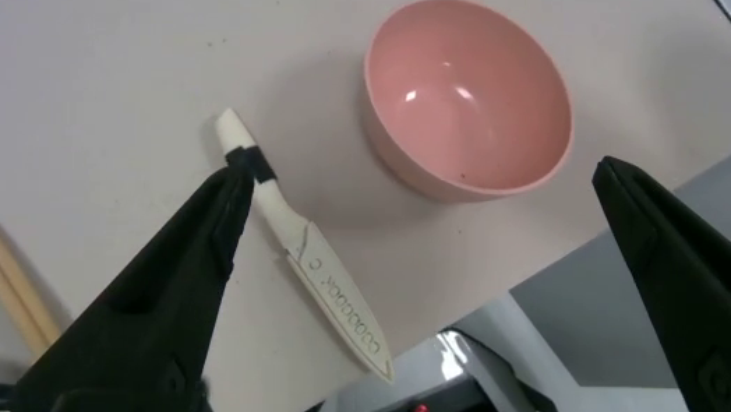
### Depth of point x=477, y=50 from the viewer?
34.4cm.

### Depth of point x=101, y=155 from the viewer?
29.6cm.

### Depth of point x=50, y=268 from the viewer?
26.6cm.

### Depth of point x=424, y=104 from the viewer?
35.8cm.

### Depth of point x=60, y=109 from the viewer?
30.1cm.

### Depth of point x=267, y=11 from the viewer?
37.0cm.

